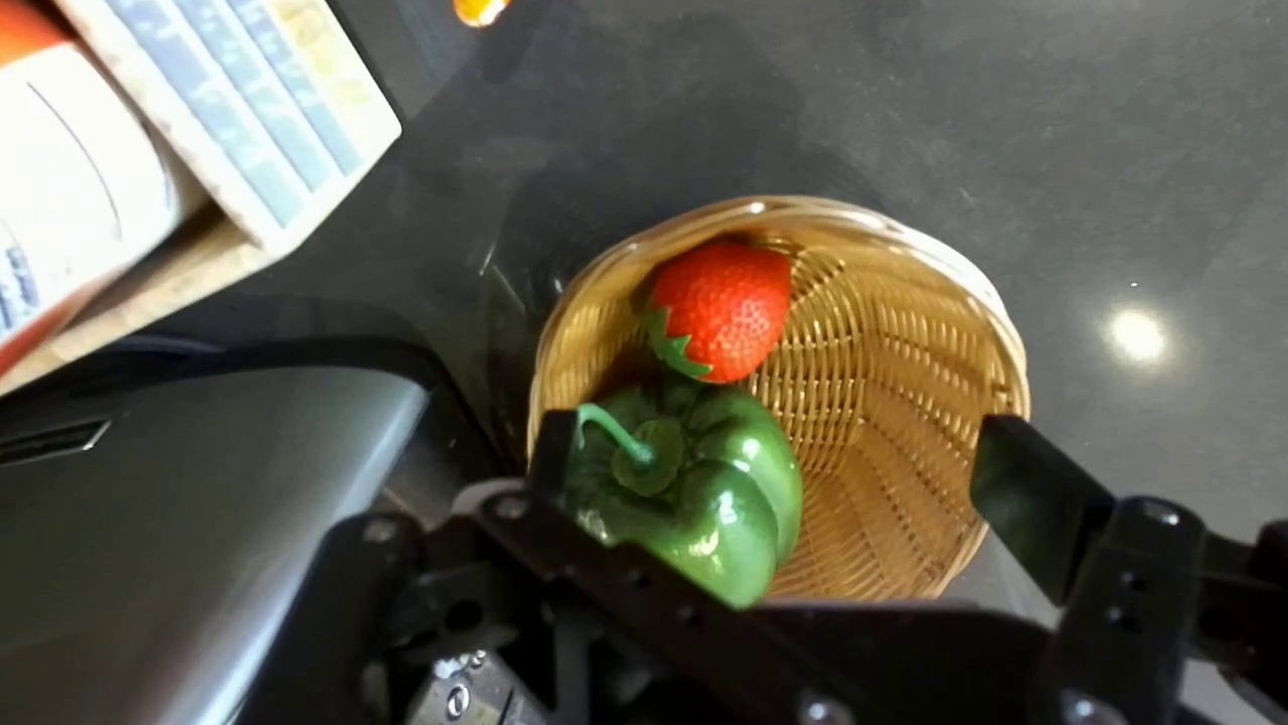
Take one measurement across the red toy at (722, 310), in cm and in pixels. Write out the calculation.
Real span ≈ 4.3 cm
Opposite edges: (672, 336), (790, 277)
Span in pixels = sqrt((790 - 672)^2 + (336 - 277)^2) = 132 px
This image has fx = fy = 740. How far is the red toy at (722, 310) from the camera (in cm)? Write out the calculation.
Distance = focal length * real span / span in pixels = 740 * 4.3 / 132 = 24.1 cm
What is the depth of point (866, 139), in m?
0.232
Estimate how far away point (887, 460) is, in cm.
28.7
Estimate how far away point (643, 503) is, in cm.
22.5
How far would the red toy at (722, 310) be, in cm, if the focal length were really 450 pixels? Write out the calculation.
Distance = focal length * real span / span in pixels = 450 * 4.3 / 132 = 14.7 cm
